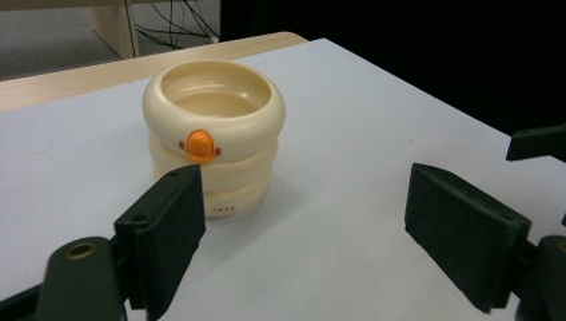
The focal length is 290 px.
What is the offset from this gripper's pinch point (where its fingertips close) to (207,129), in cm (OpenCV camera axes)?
(-5.6, -2.7, 6.6)

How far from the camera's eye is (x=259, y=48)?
571 millimetres

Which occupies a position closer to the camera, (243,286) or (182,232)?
(182,232)

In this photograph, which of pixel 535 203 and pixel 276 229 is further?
pixel 535 203

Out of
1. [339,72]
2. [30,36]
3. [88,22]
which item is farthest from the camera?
[88,22]

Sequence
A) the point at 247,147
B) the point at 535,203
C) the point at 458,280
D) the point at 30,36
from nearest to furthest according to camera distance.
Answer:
the point at 458,280, the point at 247,147, the point at 535,203, the point at 30,36

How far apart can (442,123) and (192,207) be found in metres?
0.454

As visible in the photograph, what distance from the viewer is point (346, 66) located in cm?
53.7

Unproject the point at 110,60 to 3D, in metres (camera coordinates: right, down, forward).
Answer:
(-1.010, -0.582, 1.679)

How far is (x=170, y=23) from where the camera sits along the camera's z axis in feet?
6.556

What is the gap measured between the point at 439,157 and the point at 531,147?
155 millimetres

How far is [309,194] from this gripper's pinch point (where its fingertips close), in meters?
0.180

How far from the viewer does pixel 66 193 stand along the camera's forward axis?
9.36 inches

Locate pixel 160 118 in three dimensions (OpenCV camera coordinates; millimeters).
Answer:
(-79, -27, 187)

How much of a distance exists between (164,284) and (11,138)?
30.3cm

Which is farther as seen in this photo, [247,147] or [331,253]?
[331,253]

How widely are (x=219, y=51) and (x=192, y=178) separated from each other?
0.501m

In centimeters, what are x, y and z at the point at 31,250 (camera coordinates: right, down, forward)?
(-17.6, 6.3, 20.1)

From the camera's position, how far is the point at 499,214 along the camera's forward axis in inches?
2.66

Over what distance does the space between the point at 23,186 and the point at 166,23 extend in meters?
2.161

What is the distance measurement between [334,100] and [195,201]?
0.376 meters

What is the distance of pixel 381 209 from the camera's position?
29.5cm

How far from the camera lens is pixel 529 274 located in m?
0.063

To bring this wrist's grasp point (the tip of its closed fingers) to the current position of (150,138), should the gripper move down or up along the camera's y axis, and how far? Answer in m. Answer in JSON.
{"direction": "up", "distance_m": 0.024}

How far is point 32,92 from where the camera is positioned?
35.5 centimetres

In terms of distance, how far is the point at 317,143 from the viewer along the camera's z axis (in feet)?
1.156

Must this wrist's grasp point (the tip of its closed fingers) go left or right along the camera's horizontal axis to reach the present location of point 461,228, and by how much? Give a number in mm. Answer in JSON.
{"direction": "right", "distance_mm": 38}
